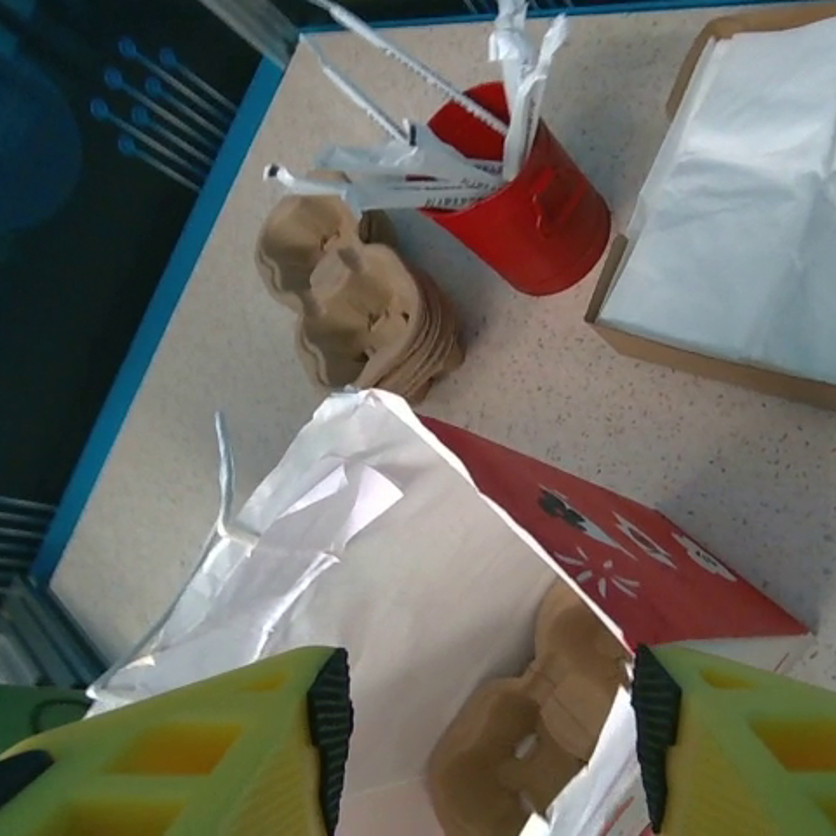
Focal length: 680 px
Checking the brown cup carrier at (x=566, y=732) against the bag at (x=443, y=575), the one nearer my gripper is the bag.
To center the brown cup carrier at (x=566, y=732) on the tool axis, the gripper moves 4.4 cm right and 23.6 cm down.
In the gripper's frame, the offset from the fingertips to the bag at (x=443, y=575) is 1.9 cm left, 13.2 cm down and 18.7 cm forward.
